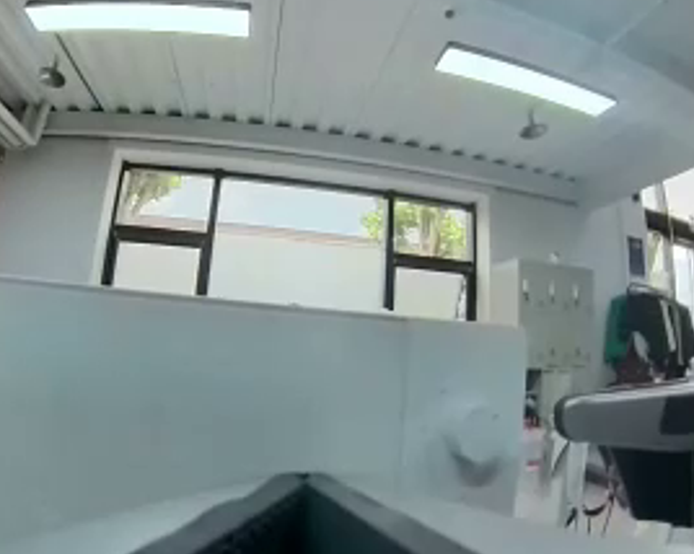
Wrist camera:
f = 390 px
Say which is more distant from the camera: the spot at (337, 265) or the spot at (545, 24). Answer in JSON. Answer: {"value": "spot at (337, 265)"}
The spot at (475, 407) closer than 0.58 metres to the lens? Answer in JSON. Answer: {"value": true}
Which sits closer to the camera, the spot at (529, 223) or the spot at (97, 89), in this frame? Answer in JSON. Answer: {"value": "spot at (97, 89)"}
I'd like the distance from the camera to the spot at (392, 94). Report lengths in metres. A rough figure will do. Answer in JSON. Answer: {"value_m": 2.8}
